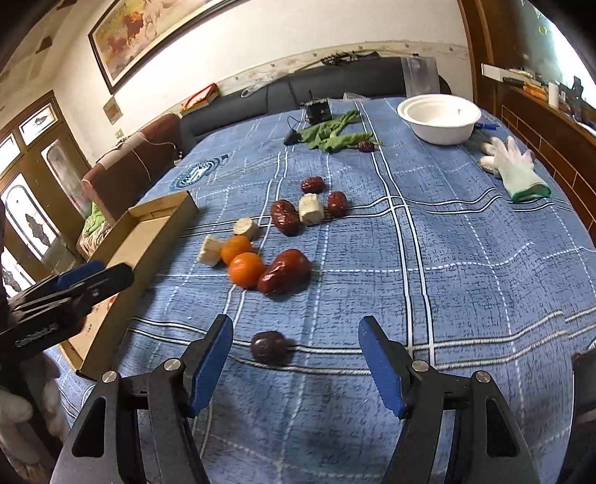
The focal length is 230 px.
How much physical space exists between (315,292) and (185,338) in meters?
0.124

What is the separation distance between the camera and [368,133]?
35.3 cm

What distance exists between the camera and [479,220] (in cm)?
18.4

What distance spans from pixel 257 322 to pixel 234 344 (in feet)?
0.088

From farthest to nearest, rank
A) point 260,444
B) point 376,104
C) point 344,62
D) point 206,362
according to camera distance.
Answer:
1. point 344,62
2. point 376,104
3. point 260,444
4. point 206,362

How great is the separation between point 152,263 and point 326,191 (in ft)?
0.789

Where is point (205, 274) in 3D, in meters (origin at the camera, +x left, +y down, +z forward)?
(0.101, 0.034, 0.237)

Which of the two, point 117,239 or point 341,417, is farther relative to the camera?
point 117,239

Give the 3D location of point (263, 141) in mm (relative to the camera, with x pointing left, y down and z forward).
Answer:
(78, -234, 501)

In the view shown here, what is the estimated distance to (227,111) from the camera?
1.309m

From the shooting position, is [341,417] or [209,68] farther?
[209,68]

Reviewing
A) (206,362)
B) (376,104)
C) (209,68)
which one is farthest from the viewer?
(209,68)

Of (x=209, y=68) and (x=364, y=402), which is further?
(x=209, y=68)

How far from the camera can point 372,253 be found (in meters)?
0.196

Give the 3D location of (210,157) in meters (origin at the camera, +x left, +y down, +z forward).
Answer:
(0.223, -0.220, 0.543)

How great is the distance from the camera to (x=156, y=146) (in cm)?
143.3

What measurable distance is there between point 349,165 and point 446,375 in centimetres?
27.9

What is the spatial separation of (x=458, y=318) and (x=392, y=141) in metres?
0.306

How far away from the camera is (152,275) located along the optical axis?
25.6 centimetres

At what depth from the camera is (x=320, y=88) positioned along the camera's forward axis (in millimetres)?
1086

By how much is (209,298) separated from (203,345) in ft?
0.448

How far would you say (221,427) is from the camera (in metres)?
0.117

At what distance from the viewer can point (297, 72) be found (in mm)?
1149
